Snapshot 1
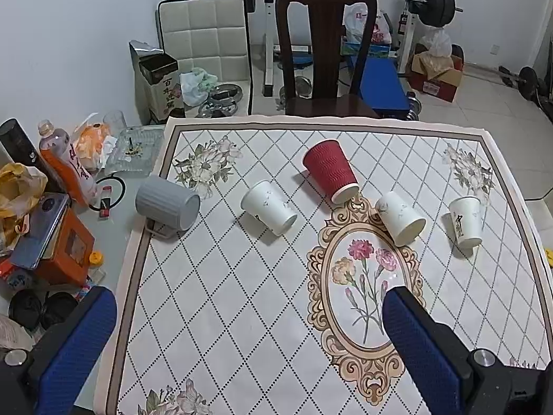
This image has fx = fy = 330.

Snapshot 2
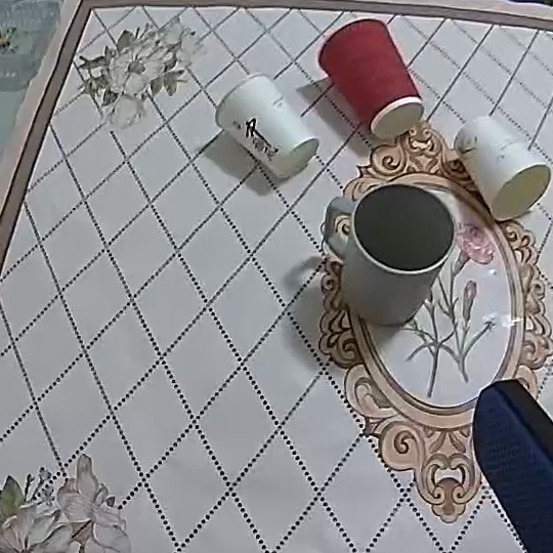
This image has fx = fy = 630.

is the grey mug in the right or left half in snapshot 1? left
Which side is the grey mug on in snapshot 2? right
